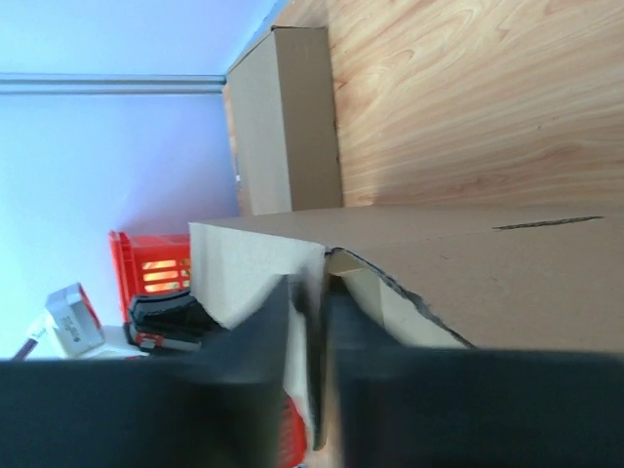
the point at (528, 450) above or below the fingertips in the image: Below
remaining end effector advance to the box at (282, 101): 305 millimetres
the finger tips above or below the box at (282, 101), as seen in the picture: Below
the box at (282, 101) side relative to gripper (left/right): Left
